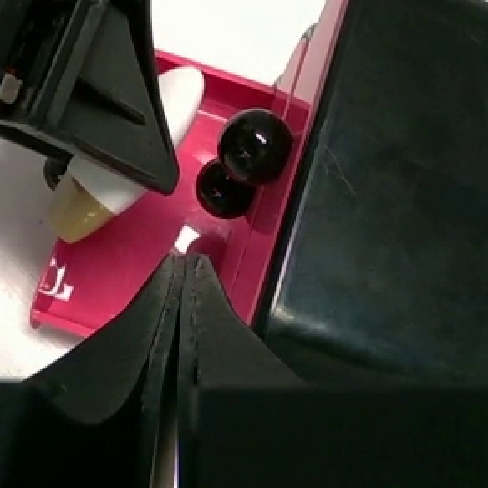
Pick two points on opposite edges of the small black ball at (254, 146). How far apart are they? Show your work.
Physical span ~ 2.9 cm
Edge pixels: (238, 179), (271, 114)
Apparent span = sqrt((271 - 238)**2 + (179 - 114)**2) = 73 px
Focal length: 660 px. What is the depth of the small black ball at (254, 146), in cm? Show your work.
Depth = focal length * physical span / apparent span = 660 * 2.9 / 73 = 26.2 cm
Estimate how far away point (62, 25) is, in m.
0.227
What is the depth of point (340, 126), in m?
0.235
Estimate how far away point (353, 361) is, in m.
0.214
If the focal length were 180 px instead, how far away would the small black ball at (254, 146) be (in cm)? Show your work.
Depth = focal length * physical span / apparent span = 180 * 2.9 / 73 = 7.2 cm
